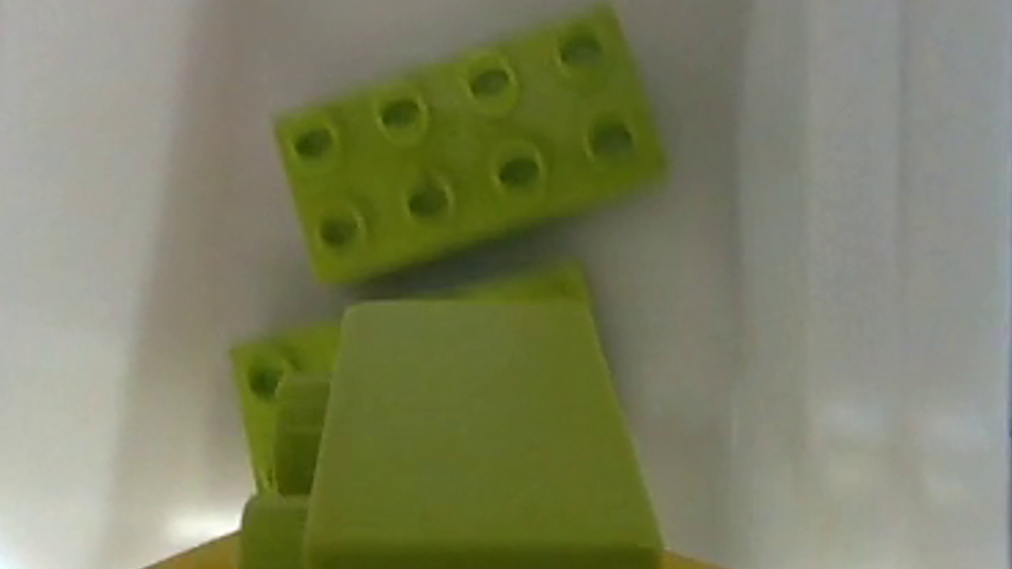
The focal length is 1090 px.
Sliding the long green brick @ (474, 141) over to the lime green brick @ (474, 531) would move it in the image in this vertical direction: down.
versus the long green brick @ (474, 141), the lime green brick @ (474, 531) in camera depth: closer
